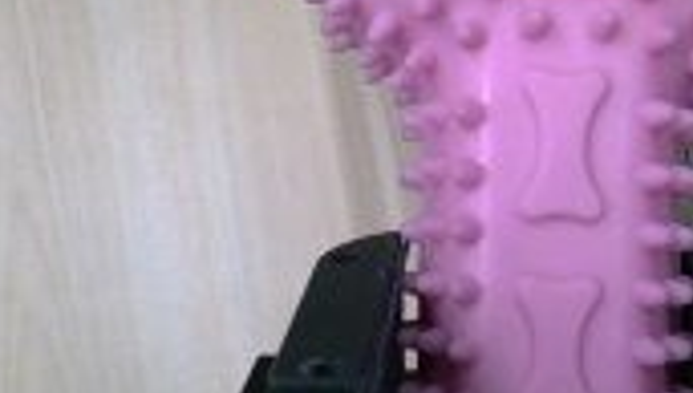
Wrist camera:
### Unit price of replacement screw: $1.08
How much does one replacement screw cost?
One replacement screw costs $1.08.

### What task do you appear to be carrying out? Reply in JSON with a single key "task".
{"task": "grasping or holding a pink knobbly toy with the gripper"}

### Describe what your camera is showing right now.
A pink rubbery object covered in small knobs, with raised bone shapes on its surface, is close to the camera beside a black gripper finger, with a pale wood-grain surface behind.

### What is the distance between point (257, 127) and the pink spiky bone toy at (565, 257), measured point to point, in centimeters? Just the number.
25.7

